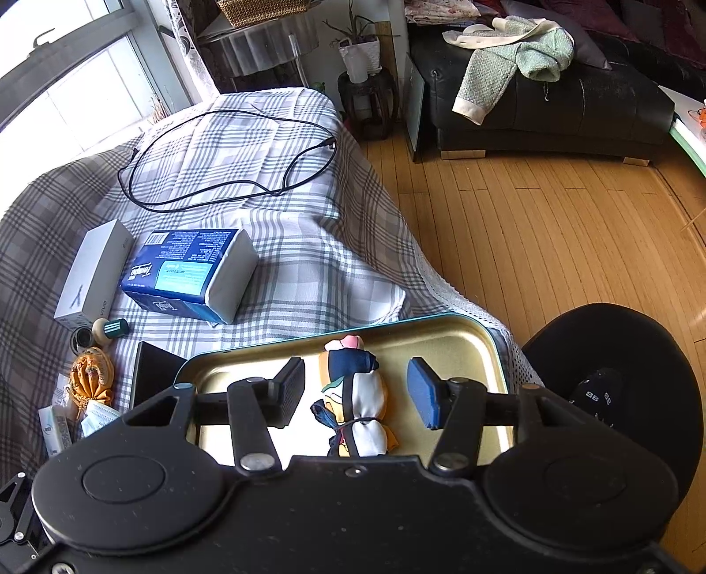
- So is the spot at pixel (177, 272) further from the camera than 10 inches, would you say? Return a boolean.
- True
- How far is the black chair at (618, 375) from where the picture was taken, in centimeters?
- 31.3 centimeters
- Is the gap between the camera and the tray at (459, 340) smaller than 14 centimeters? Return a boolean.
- False
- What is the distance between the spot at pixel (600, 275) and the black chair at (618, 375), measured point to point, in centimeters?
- 54.7 centimeters
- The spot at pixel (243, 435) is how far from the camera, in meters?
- 0.065 meters
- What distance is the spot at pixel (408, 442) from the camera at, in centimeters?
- 25.5 centimeters
